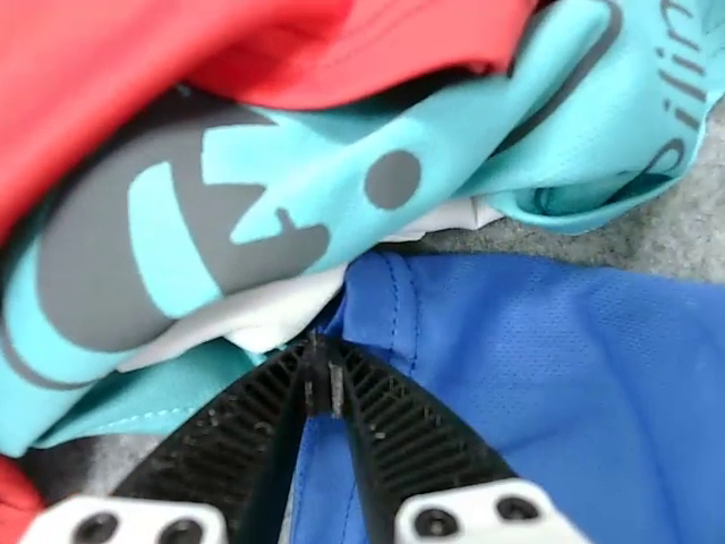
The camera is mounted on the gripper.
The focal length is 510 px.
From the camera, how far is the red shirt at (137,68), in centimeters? 8.2 centimeters
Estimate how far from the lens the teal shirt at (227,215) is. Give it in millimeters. 82 millimeters
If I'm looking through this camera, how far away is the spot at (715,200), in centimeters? 15.1 centimeters
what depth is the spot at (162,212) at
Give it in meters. 0.084 meters
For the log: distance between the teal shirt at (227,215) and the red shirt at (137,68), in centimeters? 2.7 centimeters
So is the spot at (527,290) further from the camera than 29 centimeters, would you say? No
